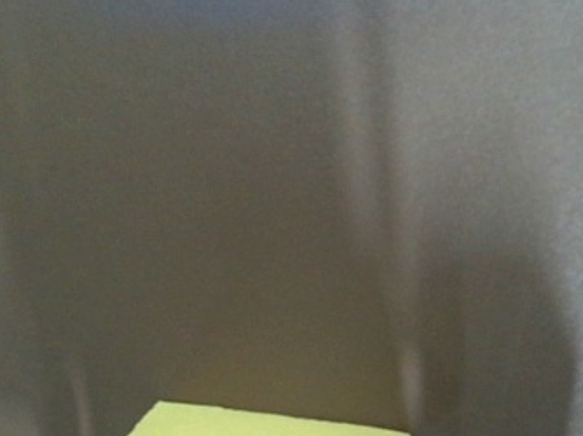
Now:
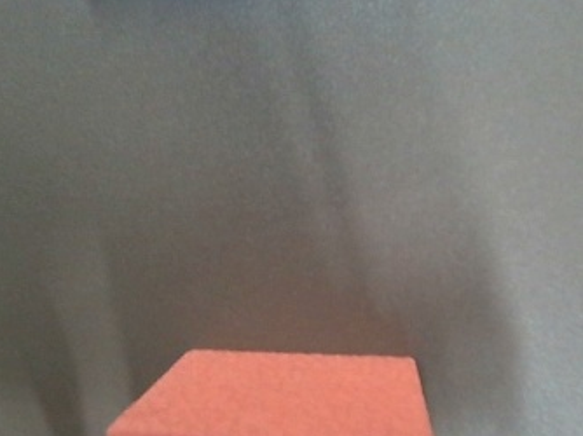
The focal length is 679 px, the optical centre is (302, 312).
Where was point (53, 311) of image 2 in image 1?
out of view
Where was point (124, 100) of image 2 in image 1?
out of view
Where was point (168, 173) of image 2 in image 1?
out of view
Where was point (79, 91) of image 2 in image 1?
out of view
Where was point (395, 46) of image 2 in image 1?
out of view
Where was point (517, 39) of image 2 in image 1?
out of view
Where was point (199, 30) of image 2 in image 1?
out of view
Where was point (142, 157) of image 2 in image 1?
out of view
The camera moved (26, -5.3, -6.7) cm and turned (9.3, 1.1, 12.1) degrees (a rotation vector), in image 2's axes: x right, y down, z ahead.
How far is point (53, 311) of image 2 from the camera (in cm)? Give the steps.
Match in image 1: out of view, so can't triangulate
Estimated depth ≈ 18.4 cm
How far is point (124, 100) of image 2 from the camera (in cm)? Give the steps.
Match in image 1: out of view, so can't triangulate
Estimated depth ≈ 17.2 cm
